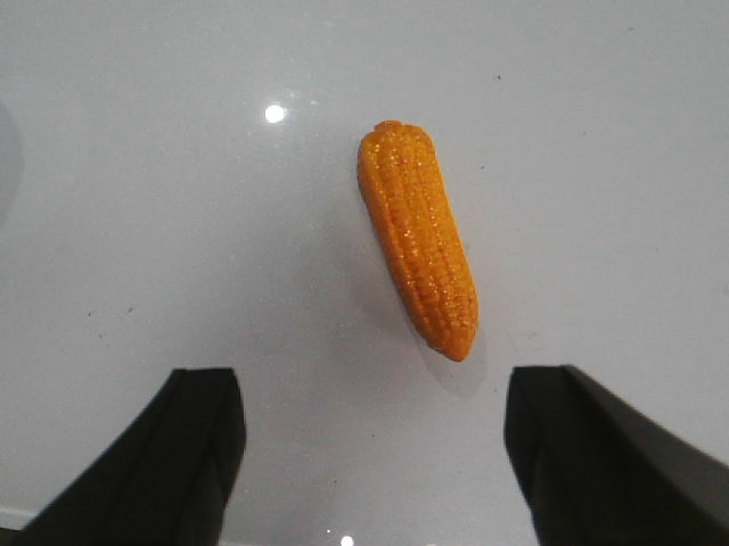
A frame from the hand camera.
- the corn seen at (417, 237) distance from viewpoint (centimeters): 29.3
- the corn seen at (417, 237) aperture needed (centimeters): 4.1
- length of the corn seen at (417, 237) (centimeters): 13.6
